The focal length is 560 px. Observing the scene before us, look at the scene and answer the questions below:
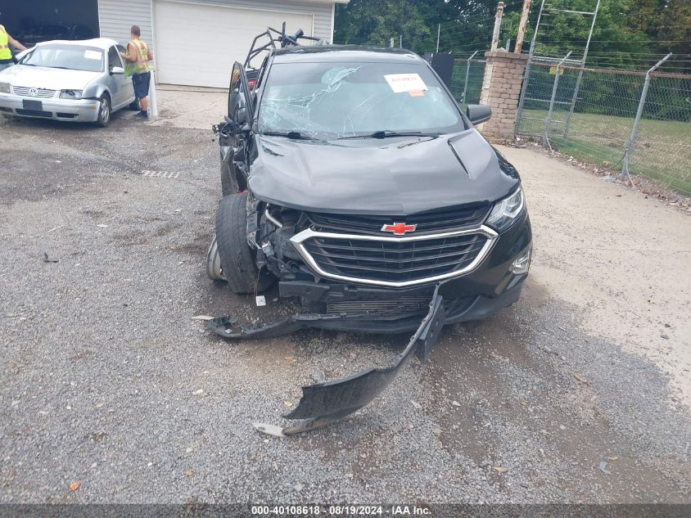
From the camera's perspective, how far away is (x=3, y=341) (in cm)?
371

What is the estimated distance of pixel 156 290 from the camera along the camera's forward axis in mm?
4550

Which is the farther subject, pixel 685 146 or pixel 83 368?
pixel 685 146

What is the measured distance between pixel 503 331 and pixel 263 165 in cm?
215

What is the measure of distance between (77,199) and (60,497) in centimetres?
508

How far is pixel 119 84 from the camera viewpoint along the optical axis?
1164cm

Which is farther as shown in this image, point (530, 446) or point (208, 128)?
point (208, 128)

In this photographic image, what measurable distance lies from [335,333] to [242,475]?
56.5 inches

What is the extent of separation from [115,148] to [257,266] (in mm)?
6929

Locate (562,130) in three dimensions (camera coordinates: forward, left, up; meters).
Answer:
(12.18, -4.74, 2.82)

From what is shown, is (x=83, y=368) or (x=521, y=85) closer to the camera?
(x=83, y=368)

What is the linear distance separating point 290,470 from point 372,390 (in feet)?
1.84

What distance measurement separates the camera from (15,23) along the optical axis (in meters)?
22.7

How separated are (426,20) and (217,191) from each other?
2434 centimetres

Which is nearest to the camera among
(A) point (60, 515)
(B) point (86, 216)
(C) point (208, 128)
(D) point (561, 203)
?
(A) point (60, 515)

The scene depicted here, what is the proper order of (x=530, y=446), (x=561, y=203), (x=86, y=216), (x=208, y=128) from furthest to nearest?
(x=208, y=128), (x=561, y=203), (x=86, y=216), (x=530, y=446)

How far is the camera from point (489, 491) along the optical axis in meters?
2.70

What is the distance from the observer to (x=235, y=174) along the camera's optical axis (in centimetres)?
530

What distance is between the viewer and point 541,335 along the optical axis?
13.7ft

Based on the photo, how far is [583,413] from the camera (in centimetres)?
332

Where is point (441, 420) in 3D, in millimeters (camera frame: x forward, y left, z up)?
(3182, -550, -923)

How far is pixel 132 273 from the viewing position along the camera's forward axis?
4831mm

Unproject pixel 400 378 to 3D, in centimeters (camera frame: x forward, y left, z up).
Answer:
(355, -35, -76)
